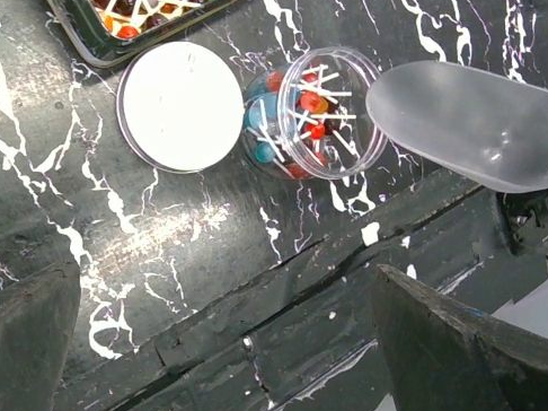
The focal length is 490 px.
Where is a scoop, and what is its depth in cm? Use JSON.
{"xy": [493, 127], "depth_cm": 26.5}
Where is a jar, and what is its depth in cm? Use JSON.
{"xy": [327, 127], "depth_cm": 36.1}
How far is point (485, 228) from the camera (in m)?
0.47
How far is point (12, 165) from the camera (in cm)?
27.7
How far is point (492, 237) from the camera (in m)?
0.48
